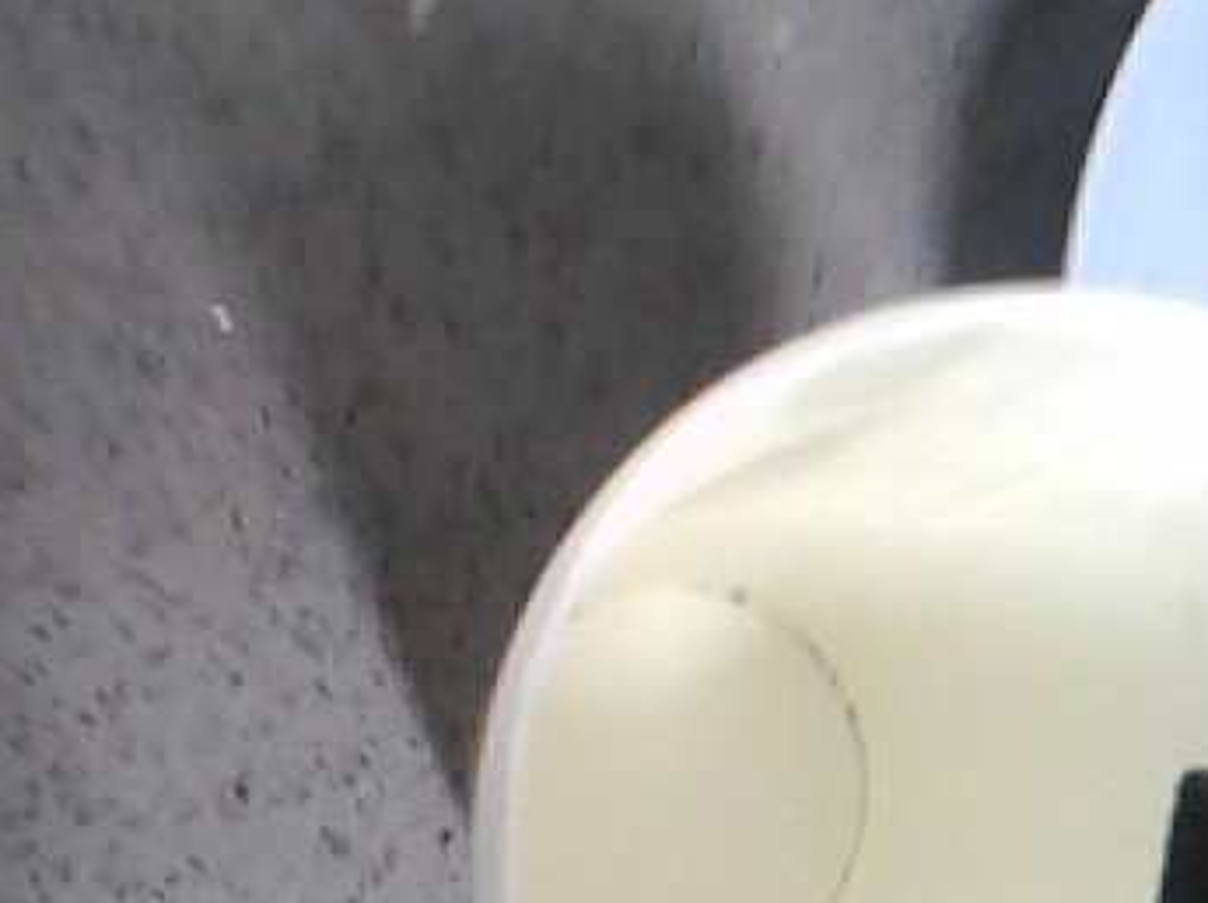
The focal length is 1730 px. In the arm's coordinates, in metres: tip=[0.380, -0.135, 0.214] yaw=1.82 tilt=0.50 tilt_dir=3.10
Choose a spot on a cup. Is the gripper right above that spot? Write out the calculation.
Cup: at (859, 687)
Going straight down, the gripper lands at: (511, 867)
Offset right in the picture ~ 0.067 m
Offset up in the picture ~ 0.012 m
Picture right, in the arm's axes = (cos(yaw), sin(yaw)) = (cos(1.82), sin(1.82)) = (-0.247, 0.969)
Picture up, in the arm's axes = (-sin(yaw), cos(yaw)) = (-0.969, -0.247)
Move = offset right * picture right + offset up * picture up = 0.067 * (-0.247, 0.969) + 0.012 * (-0.969, -0.247) = (-0.028, 0.062) m
New position = tip + move = (0.380, -0.135) + (-0.028, 0.062) = (0.352, -0.073) m
Distance to move = sqrt((-0.028)**2 + 0.062**2) = 0.068 m
Lined up (within 0.02 m)? 0.068 >= 0.02, so no
